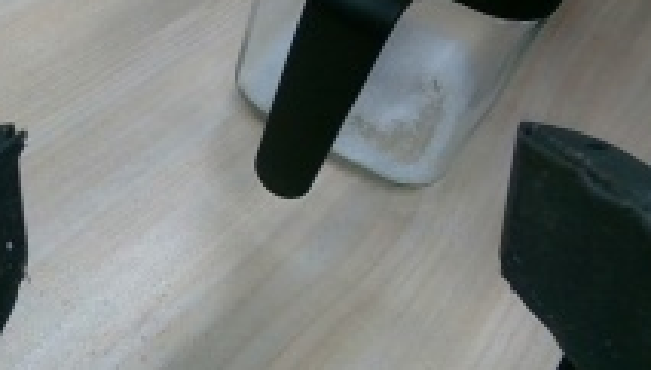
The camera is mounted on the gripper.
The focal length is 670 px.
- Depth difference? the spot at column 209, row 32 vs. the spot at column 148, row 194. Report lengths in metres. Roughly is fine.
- 0.05 m
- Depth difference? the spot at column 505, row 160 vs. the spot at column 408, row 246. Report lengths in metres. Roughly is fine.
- 0.03 m
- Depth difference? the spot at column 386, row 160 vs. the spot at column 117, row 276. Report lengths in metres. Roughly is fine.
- 0.03 m
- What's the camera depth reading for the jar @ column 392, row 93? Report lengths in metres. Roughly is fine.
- 0.18 m
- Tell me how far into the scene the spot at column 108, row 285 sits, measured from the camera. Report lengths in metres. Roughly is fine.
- 0.16 m
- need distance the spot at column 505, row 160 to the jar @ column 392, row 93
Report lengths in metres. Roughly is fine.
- 0.07 m
